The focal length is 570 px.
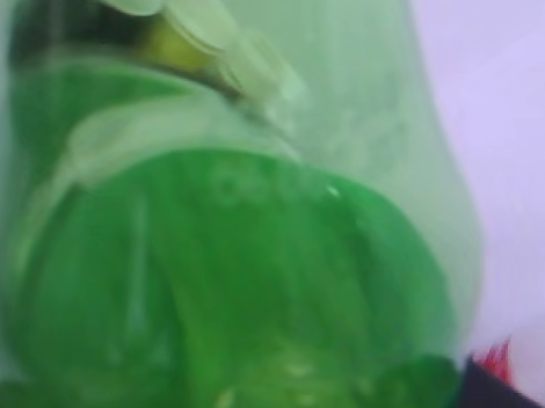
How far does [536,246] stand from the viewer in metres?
0.38

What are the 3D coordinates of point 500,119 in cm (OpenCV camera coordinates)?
(14.8, -5.5, 37.9)

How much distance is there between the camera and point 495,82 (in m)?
0.38

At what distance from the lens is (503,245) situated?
0.39 metres

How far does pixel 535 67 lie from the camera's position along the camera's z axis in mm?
363

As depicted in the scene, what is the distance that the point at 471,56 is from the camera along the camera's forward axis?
38.2cm

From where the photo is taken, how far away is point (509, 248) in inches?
15.18

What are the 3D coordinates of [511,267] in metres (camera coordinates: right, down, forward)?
(0.158, 0.042, 0.385)

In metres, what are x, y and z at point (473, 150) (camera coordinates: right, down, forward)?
(0.135, -0.036, 0.392)

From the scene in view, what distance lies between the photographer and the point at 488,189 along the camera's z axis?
391mm

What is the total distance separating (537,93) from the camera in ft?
1.20

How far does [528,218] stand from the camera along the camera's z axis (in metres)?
0.38
